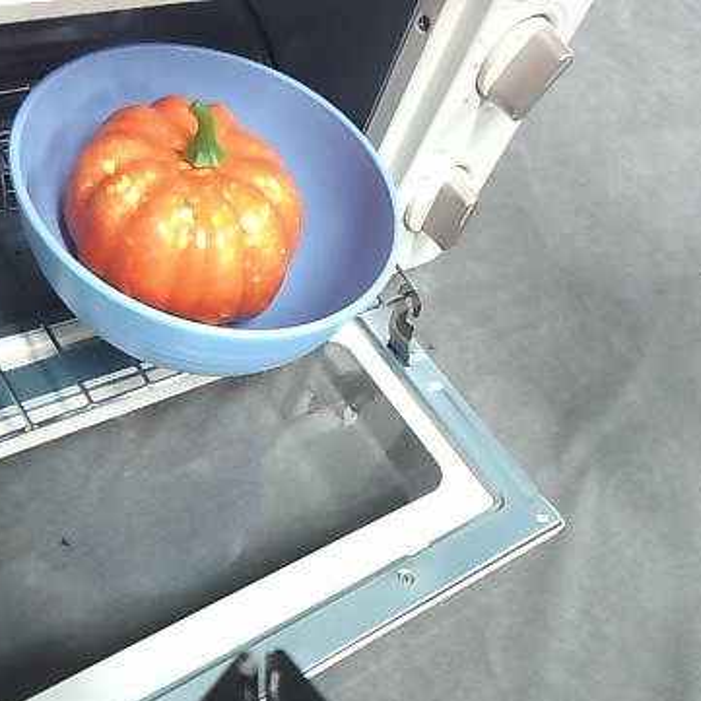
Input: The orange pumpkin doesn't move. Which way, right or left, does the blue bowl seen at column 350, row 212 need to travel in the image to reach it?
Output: left
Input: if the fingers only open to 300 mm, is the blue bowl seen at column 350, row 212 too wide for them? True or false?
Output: false
